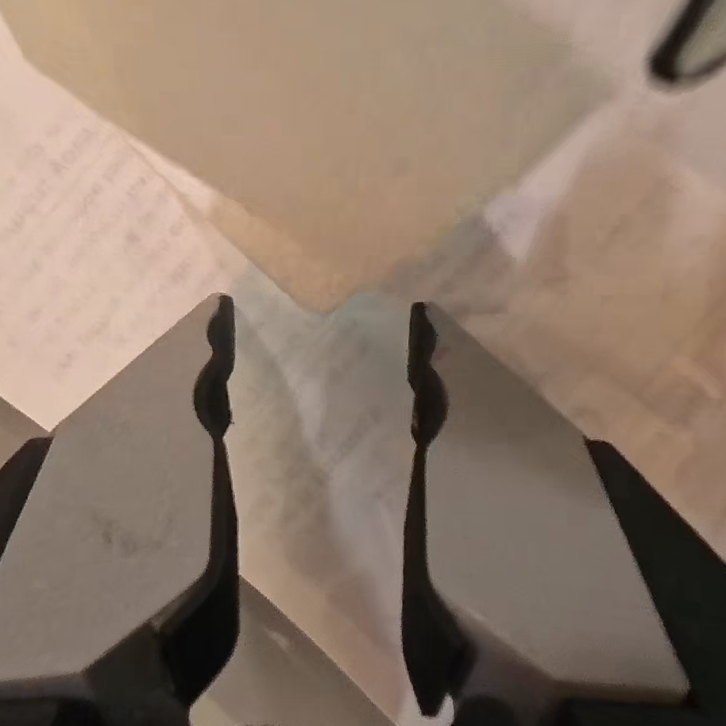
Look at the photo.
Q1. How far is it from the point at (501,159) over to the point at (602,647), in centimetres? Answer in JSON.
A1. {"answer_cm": 5.1}

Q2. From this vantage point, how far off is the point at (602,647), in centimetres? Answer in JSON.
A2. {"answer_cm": 6.7}

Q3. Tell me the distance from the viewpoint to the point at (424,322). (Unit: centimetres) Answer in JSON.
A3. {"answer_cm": 12.3}

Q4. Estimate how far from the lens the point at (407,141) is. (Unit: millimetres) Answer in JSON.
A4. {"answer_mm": 48}

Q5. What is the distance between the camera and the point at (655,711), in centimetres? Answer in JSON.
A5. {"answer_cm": 6.2}

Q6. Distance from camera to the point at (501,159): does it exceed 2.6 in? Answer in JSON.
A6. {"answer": false}

